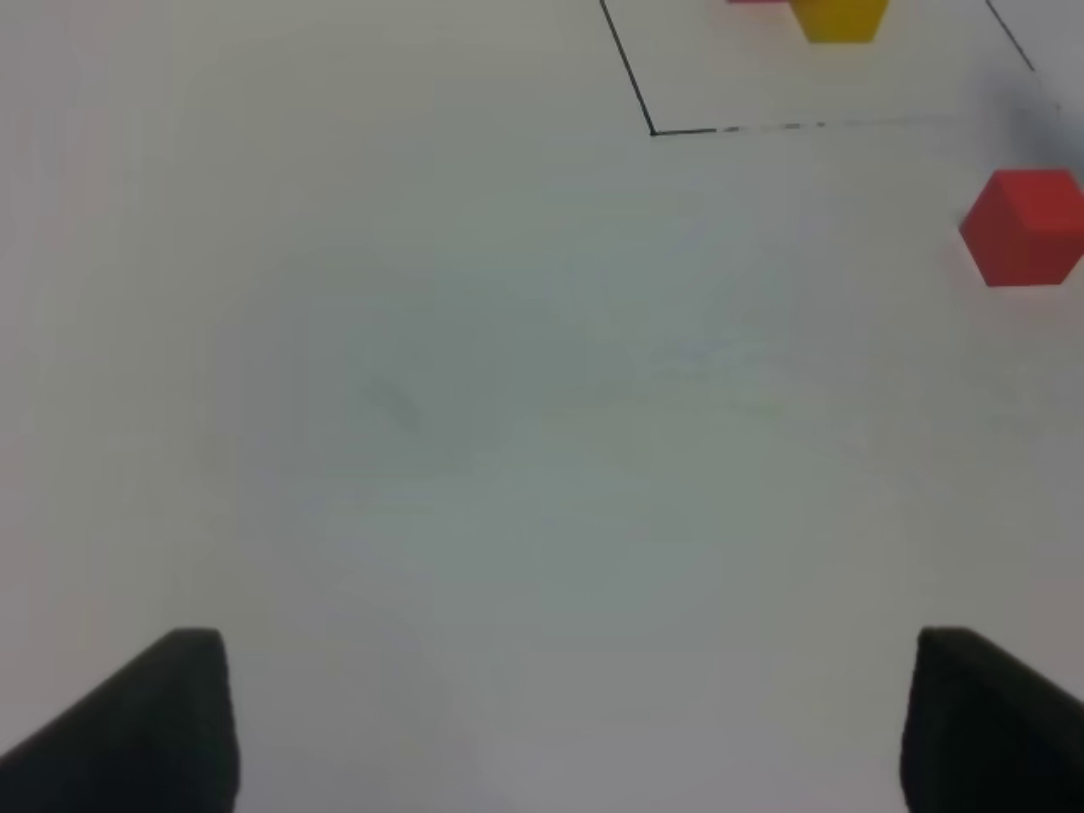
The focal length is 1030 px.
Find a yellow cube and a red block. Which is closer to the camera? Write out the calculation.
Yellow cube: at (852, 24), depth: about 58.4 cm
Red block: at (1022, 229), depth: about 47.2 cm
Comparison: 47.2 < 58.4
Closer: red block
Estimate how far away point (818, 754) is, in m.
0.354
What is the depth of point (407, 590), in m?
0.375
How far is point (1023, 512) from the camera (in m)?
0.417
